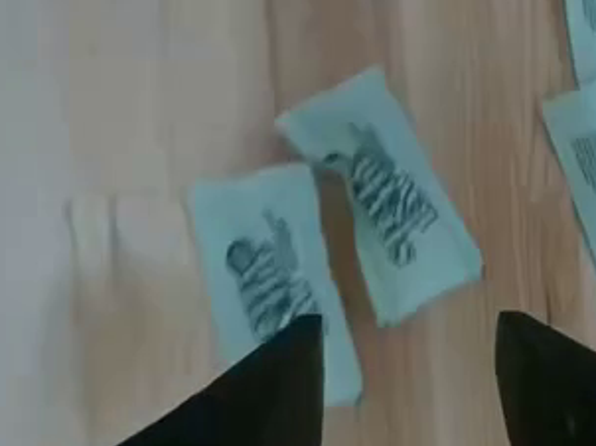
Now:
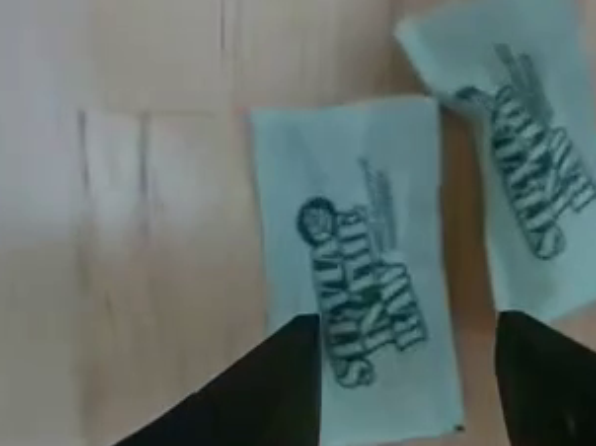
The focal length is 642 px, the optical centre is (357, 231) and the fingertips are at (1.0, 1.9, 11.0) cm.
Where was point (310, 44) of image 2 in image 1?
[221, 137]
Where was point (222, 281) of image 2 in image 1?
[176, 306]
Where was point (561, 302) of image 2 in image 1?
[420, 295]
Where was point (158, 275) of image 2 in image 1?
[130, 305]
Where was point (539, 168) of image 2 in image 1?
[389, 202]
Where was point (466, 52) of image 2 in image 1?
[328, 130]
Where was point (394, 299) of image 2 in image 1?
[301, 304]
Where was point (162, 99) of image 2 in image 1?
[122, 186]
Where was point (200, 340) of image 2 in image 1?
[165, 348]
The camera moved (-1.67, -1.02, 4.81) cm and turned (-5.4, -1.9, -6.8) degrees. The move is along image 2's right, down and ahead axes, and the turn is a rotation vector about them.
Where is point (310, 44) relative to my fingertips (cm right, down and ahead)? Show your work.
In image 1: (221, 137)
Lens distortion: small
Corrected for the turn = (221, 137) rotated by (5.4, 1.9, 6.8) degrees = (256, 61)
Shift in x = 256 - 310 = -54 px
Pixels from centre = 256 - 357 = -101 px
Depth = (focal length * move right - pixels from centre * move ahead) / shift = (642 * (-1.67) - (-101) * 4.81) / (-54) = (-1072.14 - (-485.81)) / (-54) = -586.33 / (-54) = 10.9 cm
Right of the camera = (x - centre x) * depth / focal length = (310 - 357) * 10.9 / 642 = -0.8 cm
Down from the camera = (y - centre y) * depth / focal length = (44 - 231) * 10.9 / 642 = -3.2 cm
Offset = (right, down, depth) - fingertips = (-0.8, -3.2, 10.9) - (1.0, 1.9, 11.0) = (-1.8, -5.1, -0.1) cm
Would the fingertips close on that exact spot? no
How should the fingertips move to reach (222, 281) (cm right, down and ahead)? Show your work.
In image 1: (176, 306)
Lens distortion: small
Corrected for the turn = (176, 306) rotated by (5.4, 1.9, 6.8) degrees = (196, 225)
Shift in y = 225 - 281 = -56 px
Pixels from centre = 225 - 231 = -6 px
Depth = (focal length * move down - pixels from centre * move ahead) / shift = (642 * (-1.02) - (-6) * 4.81) / (-56) = (-654.84 - (-28.86)) / (-56) = -625.98 / (-56) = 11.2 cm
Right of the camera = (x - centre x) * depth / focal length = (222 - 357) * 11.2 / 642 = -2.4 cm
Down from the camera = (y - centre y) * depth / focal length = (281 - 231) * 11.2 / 642 = 0.9 cm
Offset = (right, down, depth) - fingertips = (-2.4, 0.9, 11.2) - (1.0, 1.9, 11.0) = (-3.4, -1.0, 0.2) cm
Would the fingertips close on that exact spot? maybe
